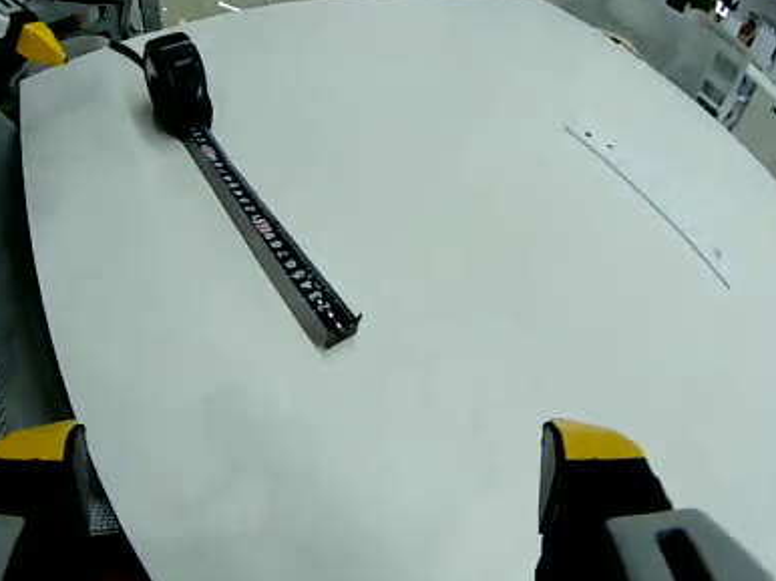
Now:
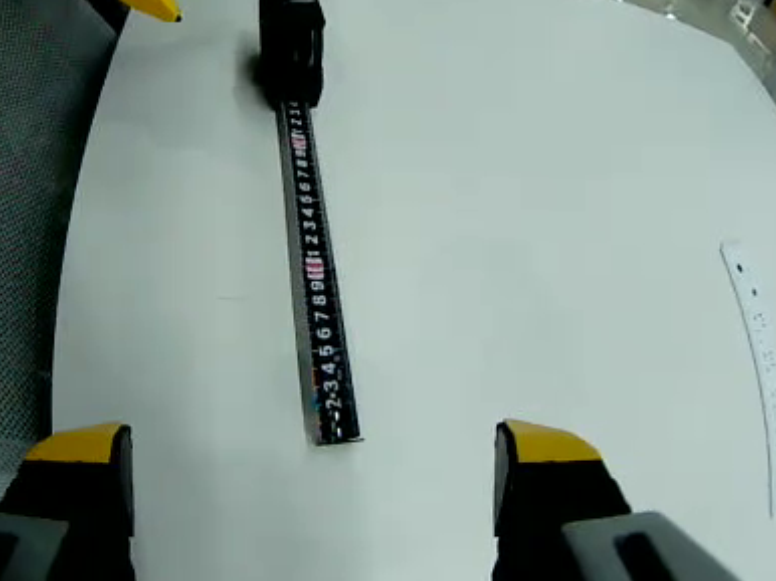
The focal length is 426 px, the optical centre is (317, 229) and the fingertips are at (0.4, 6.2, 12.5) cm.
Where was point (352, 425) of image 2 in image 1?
[346, 313]
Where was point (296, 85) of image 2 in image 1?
[190, 116]
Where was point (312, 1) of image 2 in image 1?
[187, 42]
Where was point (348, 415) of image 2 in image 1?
[339, 308]
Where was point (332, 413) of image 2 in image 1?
[326, 313]
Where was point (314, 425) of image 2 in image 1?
[320, 332]
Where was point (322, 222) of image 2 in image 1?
[253, 197]
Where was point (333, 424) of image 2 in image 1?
[331, 320]
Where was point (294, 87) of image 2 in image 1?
[189, 118]
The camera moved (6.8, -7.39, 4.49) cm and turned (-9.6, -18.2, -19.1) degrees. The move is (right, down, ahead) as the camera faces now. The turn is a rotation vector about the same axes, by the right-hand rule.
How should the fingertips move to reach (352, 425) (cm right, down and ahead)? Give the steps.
Match in image 1: (346, 313)
Lens distortion: too large to triangulate
Depth by eye ≈ 20.5 cm
Right of the camera ≈ 1.8 cm
Down from the camera ≈ 10.2 cm
From the fingertips = (right, down, depth) - fingertips = (1.8, 10.2, 20.5) - (0.4, 6.2, 12.5) = (1.4, 4.0, 8.0) cm
Between the fingers? no
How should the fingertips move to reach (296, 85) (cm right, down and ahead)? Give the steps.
Match in image 1: (190, 116)
Lens distortion: small
With the camera's turn undone = (190, 116) rotated by (9.6, 18.2, 19.1) degrees = (380, 26)
Parallax in x = 380 - 296 = 84 px
Pixels from centre = 380 - 317 = 63 px
Depth = (focal length × move right - pixels from centre × move ahead) / parallax = (426 × 6.8 - 63 × 4.49) / 84 = (2896.8 - 282.87) / 84 = 2613.93 / 84 = 31.1 cm
Right of the camera ≈ -1.6 cm
Down from the camera ≈ -11.0 cm
From the fingertips = (right, down, depth) - fingertips = (-1.6, -11.0, 31.1) - (0.4, 6.2, 12.5) = (-2.0, -17.2, 18.6) cm
Between the fingers? no
